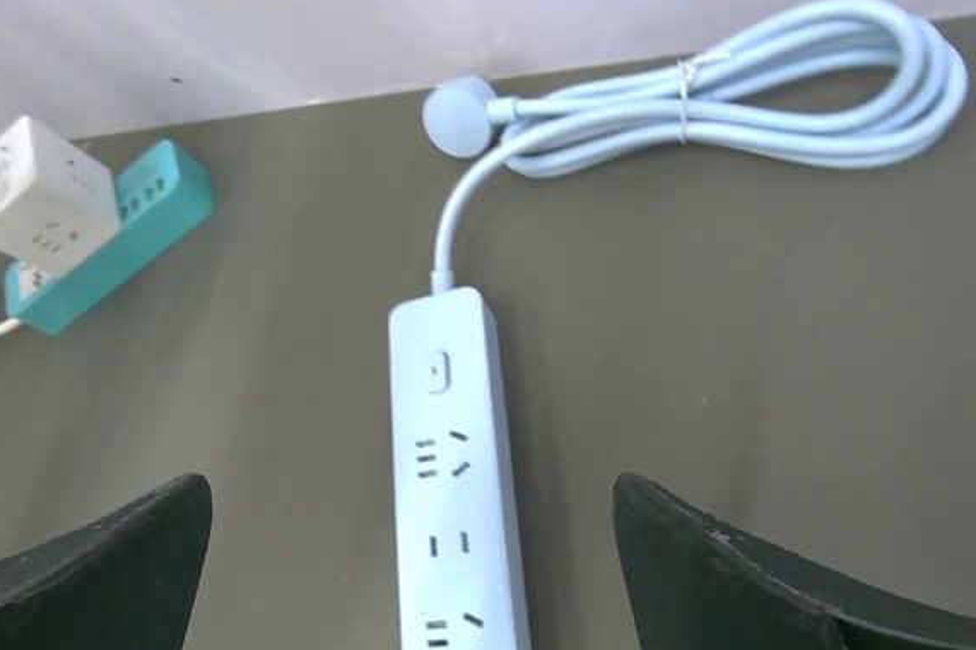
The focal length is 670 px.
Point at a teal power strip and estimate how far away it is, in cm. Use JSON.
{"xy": [164, 192], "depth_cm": 40.7}
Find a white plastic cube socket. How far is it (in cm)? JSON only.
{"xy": [40, 195], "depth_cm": 37.5}
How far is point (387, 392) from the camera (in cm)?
32.2
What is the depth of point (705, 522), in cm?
11.3
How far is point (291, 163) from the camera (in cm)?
40.8
